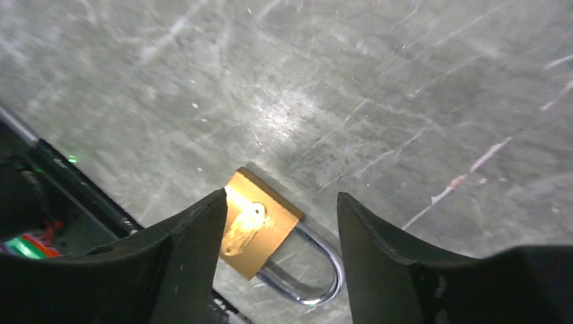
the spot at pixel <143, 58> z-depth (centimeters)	19.3
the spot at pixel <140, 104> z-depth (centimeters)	20.5
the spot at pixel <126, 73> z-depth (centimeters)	20.1
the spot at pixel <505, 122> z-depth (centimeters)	14.3
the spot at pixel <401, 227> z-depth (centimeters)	17.4
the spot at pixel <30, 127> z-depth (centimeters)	24.7
